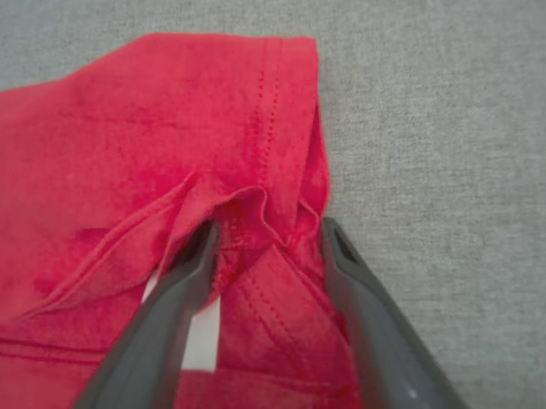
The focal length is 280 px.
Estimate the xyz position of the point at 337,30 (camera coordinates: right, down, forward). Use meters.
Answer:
(0.025, -0.068, 0.110)

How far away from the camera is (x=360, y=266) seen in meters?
0.082

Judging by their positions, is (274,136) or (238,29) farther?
(238,29)

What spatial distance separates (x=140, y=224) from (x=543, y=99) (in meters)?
0.143

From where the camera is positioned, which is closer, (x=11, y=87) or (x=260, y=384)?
(x=260, y=384)

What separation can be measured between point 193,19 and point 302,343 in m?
0.135

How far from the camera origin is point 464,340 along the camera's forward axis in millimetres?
88

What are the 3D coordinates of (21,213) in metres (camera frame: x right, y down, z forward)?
(-0.093, 0.004, 0.097)

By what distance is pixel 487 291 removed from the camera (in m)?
0.090

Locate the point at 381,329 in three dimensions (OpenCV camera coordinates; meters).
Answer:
(0.025, 0.029, 0.066)

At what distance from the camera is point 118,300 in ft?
0.312

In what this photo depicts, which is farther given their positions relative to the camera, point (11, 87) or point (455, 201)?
point (11, 87)

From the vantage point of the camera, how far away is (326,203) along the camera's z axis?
0.097 metres

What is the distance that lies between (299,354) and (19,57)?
0.183 m

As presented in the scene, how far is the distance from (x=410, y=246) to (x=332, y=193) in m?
0.030

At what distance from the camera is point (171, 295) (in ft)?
0.236

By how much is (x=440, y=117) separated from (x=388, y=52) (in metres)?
0.031

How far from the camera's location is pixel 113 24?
123mm

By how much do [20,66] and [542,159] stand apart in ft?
0.723

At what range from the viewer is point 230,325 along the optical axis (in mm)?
90

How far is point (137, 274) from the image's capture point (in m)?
0.090
